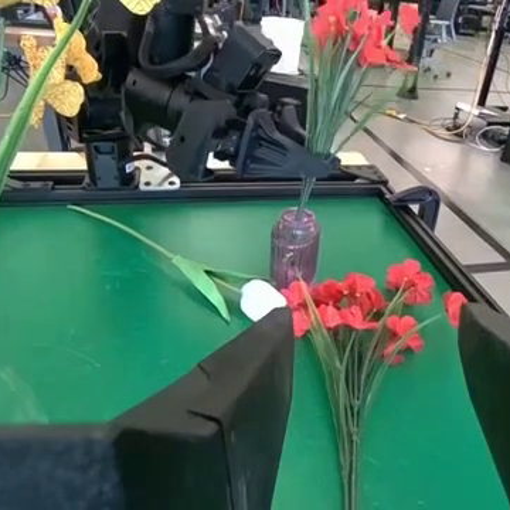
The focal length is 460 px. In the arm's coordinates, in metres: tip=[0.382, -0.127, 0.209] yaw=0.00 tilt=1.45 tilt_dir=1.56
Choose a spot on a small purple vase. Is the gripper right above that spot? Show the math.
Small purple vase: at (295, 247)
Spot straight below the gripper: below the picture
Error right in the picture: about -0.022 m
Error up in the picture: about 0.277 m
Picture right, in the arm's axes = (cos(yaw), sin(yaw)) = (cos(0.00), sin(0.00)) = (1.000, 0.000)
Picture up, in the arm's axes = (-sin(yaw), cos(yaw)) = (0.000, 1.000)
Move = error right * picture right + error up * picture up = -0.022 * (1.000, 0.000) + 0.277 * (0.000, 1.000) = (-0.022, 0.277) m
New position = tip + move = (0.382, -0.127) + (-0.022, 0.277) = (0.360, 0.150) m
Length of the move = sqrt((-0.022)^2 + 0.277^2) = 0.278 m
Lined up (within 0.02 m)? 0.278 >= 0.02, so no
